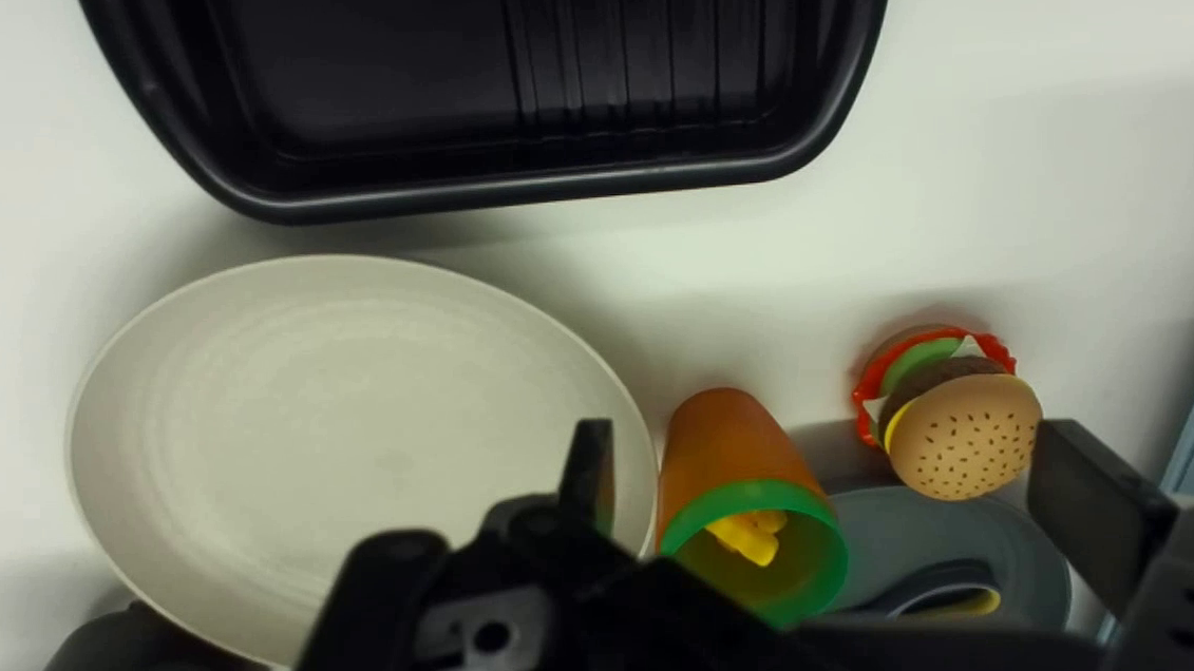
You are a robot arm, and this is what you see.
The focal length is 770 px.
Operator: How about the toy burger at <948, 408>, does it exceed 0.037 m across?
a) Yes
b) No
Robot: a
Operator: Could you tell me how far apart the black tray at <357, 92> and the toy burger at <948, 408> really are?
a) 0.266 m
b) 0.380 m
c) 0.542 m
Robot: a
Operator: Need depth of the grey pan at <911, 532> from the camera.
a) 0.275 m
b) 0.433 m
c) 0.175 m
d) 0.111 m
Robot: b
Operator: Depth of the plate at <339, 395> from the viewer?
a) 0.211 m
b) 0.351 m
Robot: b
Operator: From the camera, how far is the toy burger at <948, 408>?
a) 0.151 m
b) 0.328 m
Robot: b
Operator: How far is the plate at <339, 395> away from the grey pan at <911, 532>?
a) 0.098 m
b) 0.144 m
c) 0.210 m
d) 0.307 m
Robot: d
